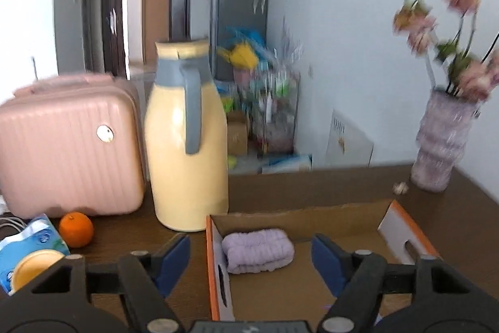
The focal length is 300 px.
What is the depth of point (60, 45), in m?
2.140
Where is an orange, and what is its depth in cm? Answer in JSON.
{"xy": [76, 229], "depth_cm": 43.3}
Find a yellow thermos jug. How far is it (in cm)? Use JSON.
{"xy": [188, 137], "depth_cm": 40.1}
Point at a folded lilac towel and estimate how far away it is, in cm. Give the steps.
Position in the image: (258, 252)
Edges: (225, 255), (294, 247)
Size in the image = √((294 - 225)² + (255 - 247)²) = 69 px
Physical size ≈ 10.5 cm
Depth = focal length · physical size / size in the image = 300 · 10.5 / 69 = 45.7 cm
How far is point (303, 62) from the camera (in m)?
2.023
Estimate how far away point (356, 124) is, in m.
1.426
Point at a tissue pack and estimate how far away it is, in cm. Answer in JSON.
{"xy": [27, 246], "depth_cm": 35.1}
